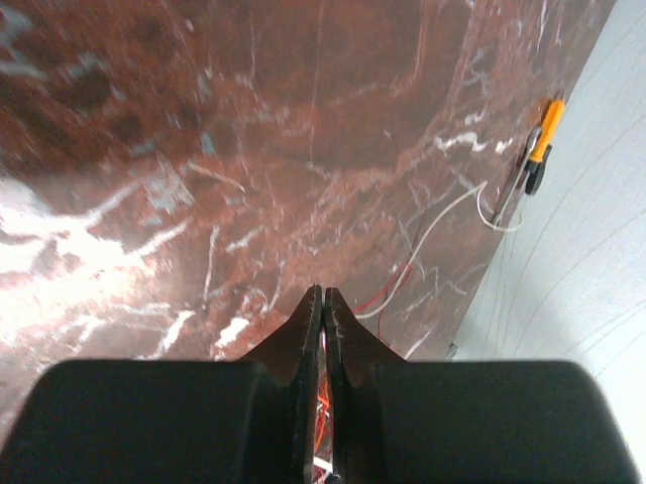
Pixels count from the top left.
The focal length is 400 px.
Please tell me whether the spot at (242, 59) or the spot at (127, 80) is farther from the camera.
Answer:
the spot at (242, 59)
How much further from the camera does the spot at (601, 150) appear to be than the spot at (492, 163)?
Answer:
15.8 cm
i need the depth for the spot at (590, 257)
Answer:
60.0 cm
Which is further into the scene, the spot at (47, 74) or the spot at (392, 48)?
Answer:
the spot at (392, 48)
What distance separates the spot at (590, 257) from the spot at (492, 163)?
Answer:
32.1 cm
